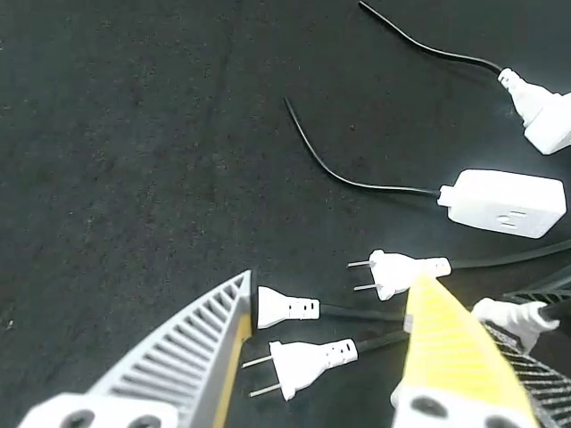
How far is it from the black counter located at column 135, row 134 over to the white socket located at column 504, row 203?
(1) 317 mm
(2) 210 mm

2

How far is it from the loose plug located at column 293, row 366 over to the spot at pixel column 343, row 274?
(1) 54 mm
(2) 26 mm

1

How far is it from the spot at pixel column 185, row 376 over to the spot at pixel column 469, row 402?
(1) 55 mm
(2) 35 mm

1

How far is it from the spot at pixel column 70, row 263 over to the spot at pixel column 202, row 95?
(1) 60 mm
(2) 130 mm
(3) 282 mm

2

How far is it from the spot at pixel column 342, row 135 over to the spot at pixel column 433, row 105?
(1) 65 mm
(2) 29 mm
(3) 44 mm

1

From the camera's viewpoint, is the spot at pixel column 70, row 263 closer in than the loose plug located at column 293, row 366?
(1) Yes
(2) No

2

